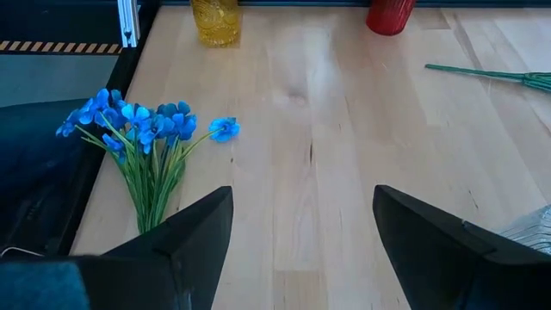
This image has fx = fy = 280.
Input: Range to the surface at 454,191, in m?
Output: 0.29
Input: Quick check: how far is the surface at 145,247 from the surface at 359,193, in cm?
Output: 26
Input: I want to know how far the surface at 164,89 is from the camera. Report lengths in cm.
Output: 36
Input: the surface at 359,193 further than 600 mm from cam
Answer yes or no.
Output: No.
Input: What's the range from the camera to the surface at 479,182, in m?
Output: 0.30
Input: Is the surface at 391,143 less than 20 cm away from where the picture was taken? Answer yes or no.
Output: No.
